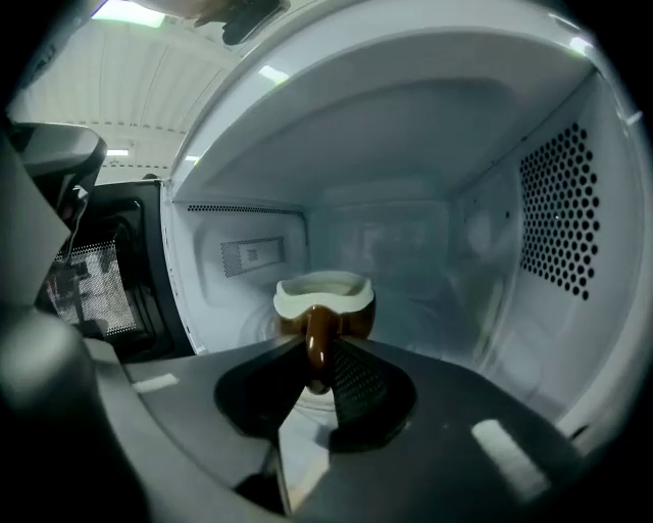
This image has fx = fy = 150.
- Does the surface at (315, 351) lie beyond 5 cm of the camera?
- yep
